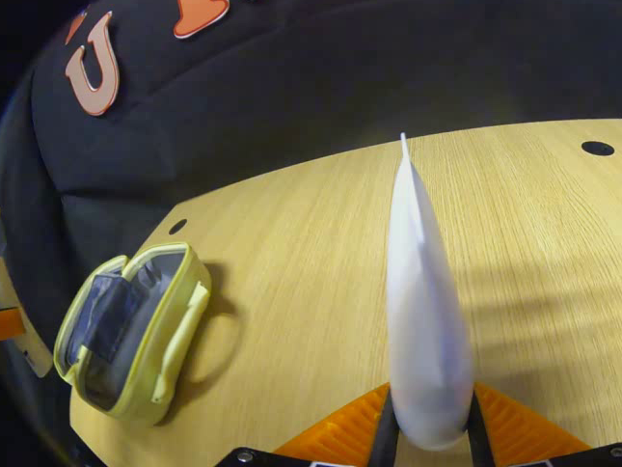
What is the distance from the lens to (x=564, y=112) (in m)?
0.38

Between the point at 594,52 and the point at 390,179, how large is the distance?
0.45 meters

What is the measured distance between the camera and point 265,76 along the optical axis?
18.88 inches

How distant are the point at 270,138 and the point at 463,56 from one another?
0.39 metres

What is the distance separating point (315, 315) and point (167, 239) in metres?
0.53

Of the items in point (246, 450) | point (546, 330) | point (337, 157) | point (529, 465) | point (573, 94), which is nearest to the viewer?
point (529, 465)

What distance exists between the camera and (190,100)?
0.54 meters

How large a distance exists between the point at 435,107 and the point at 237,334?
1.607ft

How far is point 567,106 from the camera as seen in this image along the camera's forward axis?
36.4cm

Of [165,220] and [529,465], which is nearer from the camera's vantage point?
[529,465]

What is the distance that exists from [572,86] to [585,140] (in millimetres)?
127

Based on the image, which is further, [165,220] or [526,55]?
[165,220]

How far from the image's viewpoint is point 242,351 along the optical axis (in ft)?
1.02

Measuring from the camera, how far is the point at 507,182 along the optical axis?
32.7 centimetres

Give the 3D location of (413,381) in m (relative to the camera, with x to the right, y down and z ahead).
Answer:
(0.033, 0.061, 0.095)

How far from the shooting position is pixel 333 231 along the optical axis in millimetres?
406

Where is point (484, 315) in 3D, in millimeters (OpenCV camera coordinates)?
(137, 77, 212)

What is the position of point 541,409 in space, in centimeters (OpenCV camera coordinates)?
(14.1, 13.8, 13.1)

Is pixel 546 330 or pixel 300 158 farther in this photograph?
pixel 300 158

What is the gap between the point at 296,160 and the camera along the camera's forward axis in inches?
24.72

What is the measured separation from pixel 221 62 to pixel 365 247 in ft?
1.49

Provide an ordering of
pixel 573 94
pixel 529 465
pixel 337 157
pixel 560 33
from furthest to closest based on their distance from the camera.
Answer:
pixel 337 157
pixel 573 94
pixel 560 33
pixel 529 465

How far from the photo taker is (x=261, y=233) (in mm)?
487
